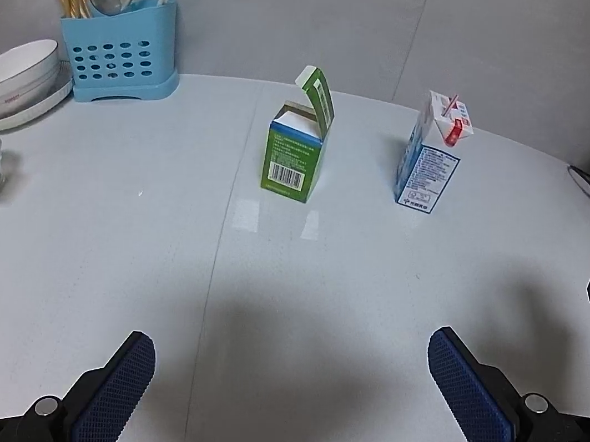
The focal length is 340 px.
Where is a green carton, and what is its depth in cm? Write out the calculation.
Position in the image: (293, 156)
Edges: (269, 123), (327, 139)
Size in the image = √((327 − 269)² + (139 − 123)²) = 60 px
Physical size ≈ 4.9 cm
Depth = focal length × physical size / size in the image = 340 × 4.9 / 60 = 27.8 cm
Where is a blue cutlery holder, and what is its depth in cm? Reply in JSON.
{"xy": [121, 51], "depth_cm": 34.4}
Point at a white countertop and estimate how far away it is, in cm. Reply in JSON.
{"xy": [71, 267], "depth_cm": 24.3}
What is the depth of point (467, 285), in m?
0.29
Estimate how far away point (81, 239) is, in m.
0.26
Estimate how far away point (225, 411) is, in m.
0.20
